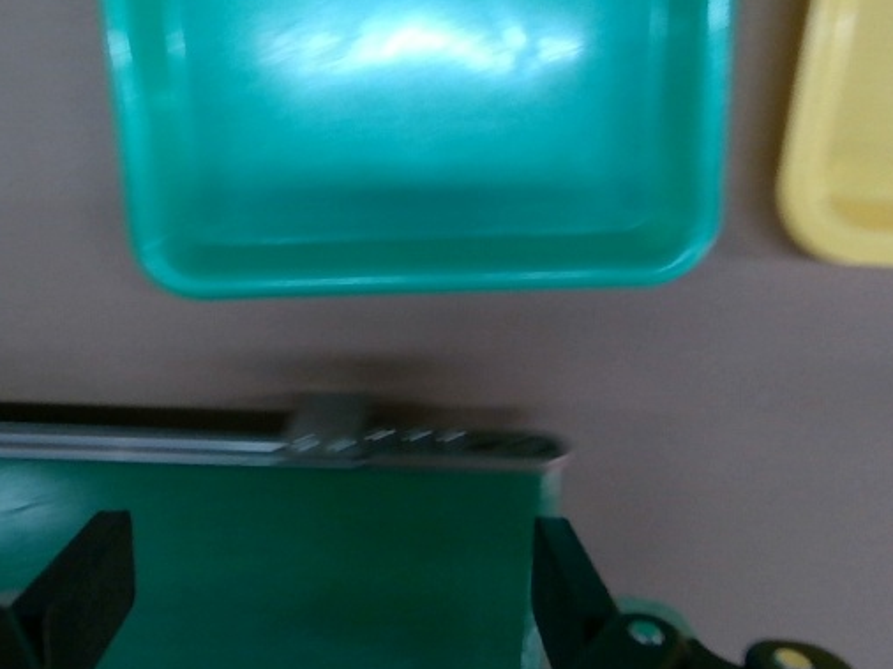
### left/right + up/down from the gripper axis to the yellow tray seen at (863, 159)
Right: 22.4 cm, then up: 9.9 cm.

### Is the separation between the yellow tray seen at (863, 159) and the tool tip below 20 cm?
no

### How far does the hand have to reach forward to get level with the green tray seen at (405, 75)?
Approx. 15.2 cm.

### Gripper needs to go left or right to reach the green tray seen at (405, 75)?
right

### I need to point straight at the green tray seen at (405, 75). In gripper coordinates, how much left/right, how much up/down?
Right: 2.1 cm, then up: 13.5 cm.

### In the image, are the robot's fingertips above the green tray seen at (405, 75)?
No.

